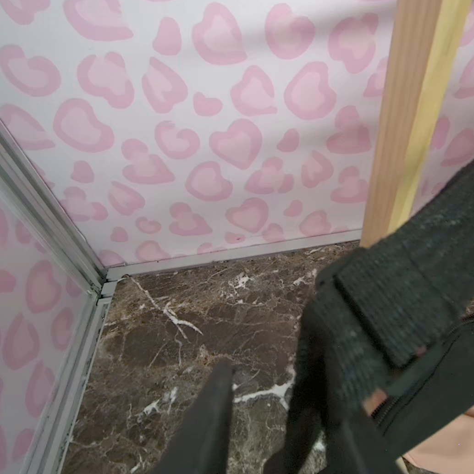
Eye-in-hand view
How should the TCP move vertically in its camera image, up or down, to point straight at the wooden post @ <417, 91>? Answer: up
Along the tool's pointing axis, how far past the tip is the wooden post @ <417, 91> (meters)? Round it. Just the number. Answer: 0.07
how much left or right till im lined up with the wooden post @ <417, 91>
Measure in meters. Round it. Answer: right 0.06
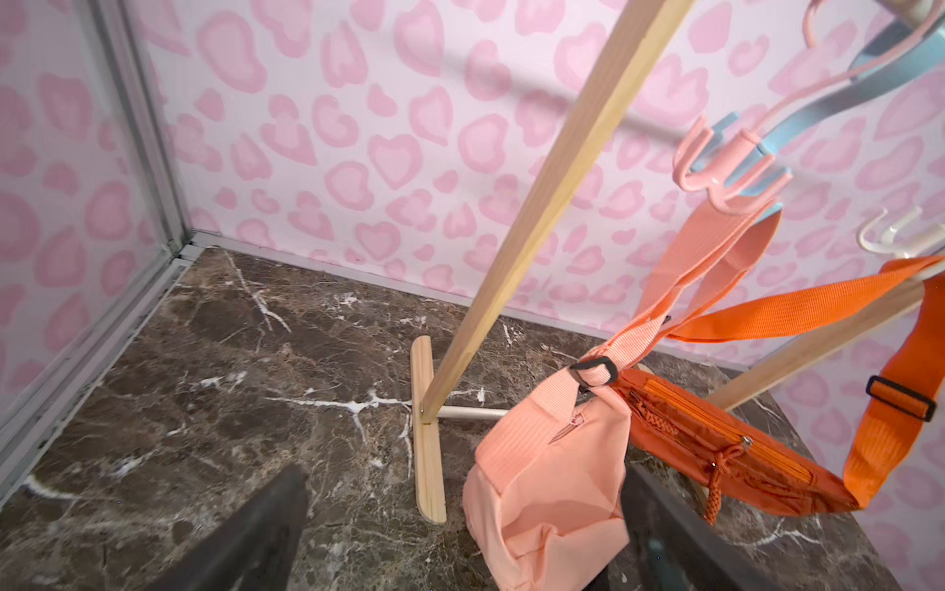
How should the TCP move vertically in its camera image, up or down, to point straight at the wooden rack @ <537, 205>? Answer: up
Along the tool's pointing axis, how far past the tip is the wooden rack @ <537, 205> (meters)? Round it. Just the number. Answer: 0.15
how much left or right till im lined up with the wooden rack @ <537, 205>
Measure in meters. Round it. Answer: right 0.05
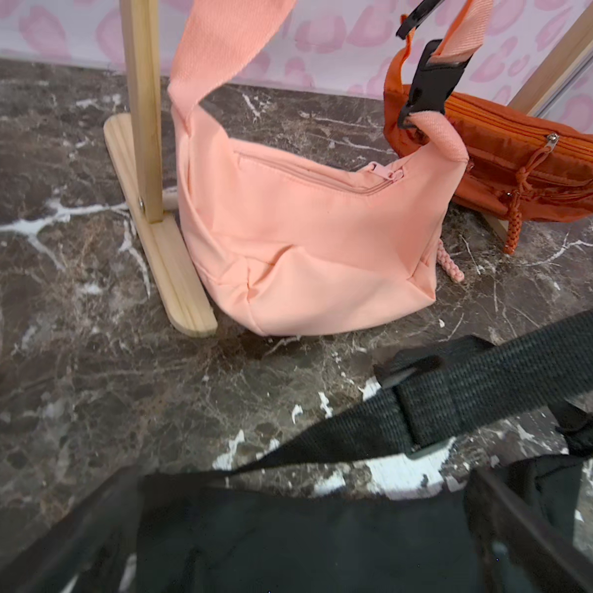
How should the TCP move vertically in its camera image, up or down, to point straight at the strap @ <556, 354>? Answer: up
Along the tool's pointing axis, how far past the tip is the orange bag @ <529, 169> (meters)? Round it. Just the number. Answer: 0.34
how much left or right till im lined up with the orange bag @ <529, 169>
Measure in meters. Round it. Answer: right 0.27
